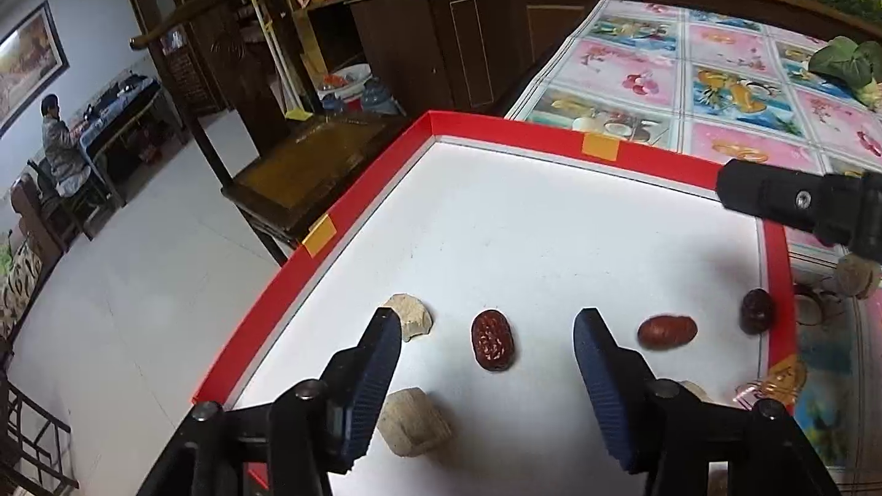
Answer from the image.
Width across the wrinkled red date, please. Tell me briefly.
About 1.9cm across.

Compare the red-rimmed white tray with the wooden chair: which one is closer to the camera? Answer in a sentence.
I'd say the red-rimmed white tray.

